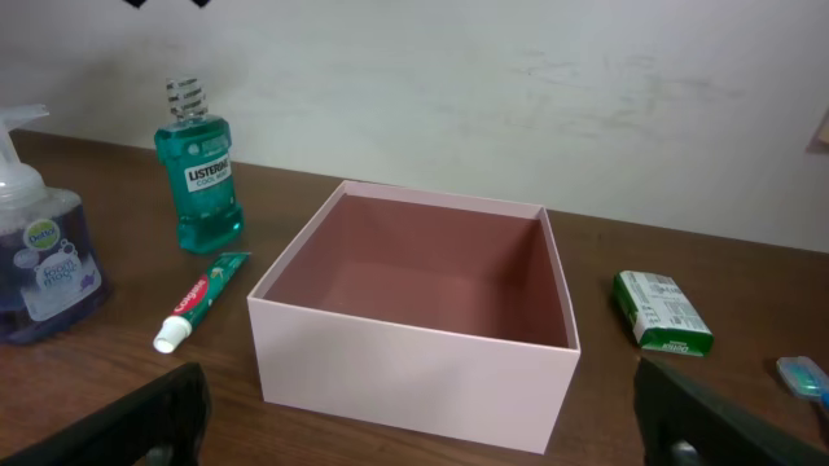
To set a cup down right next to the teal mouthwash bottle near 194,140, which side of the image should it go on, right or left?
Left.

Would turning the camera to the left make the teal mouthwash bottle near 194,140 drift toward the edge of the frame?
No.

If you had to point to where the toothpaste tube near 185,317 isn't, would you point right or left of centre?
Right.

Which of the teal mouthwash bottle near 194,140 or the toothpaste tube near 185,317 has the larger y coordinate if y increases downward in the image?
The toothpaste tube.

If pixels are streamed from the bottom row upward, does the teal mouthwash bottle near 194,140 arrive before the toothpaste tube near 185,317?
No.

